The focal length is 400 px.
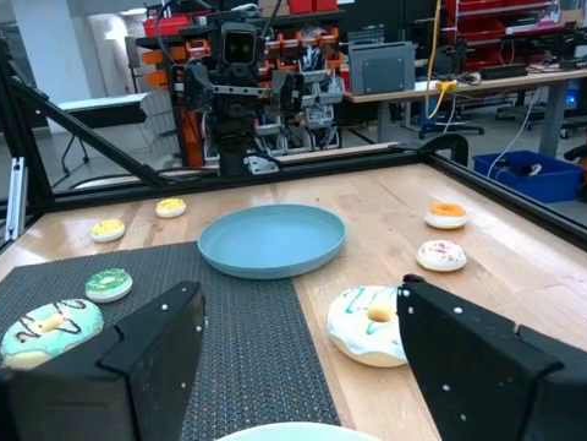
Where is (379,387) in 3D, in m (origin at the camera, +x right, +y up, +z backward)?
(0.060, -0.117, -0.282)

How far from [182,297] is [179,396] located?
0.020 metres

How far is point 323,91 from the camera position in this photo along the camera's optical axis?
8.149 ft

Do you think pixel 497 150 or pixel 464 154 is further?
pixel 497 150

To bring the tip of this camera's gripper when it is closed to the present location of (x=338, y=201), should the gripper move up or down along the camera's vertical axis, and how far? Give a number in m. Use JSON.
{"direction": "up", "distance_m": 0.048}

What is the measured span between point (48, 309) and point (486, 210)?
0.528 metres

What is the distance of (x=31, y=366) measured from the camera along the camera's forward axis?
0.306 metres

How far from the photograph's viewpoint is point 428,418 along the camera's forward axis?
25.8cm

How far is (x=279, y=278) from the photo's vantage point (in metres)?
0.424

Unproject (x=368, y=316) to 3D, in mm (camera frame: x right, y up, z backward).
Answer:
(59, -77, -322)

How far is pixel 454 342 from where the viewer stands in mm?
80

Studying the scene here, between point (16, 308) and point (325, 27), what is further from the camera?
point (325, 27)

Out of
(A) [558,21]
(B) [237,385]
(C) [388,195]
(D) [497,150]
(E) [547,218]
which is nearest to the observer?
(B) [237,385]

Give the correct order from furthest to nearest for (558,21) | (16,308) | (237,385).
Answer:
1. (558,21)
2. (16,308)
3. (237,385)

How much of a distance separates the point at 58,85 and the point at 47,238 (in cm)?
432.4

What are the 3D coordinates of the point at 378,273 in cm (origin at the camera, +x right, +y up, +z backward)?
(8.7, -5.5, -42.1)

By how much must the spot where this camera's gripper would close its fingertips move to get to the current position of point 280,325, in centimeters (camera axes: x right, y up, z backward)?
(-1.4, -7.3, -24.2)

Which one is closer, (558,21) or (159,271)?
(159,271)

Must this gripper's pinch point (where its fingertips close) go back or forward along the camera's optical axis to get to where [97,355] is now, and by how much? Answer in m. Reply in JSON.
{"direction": "back", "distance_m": 0.050}

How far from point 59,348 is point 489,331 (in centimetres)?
34.5

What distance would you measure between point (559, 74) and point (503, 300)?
113.09 inches

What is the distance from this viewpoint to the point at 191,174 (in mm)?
747

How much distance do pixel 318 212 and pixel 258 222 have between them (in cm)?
8.4

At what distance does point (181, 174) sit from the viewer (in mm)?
752

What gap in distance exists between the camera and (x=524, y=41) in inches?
138.72

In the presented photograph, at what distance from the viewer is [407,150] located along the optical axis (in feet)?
2.548

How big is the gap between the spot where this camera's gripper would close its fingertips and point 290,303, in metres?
0.279
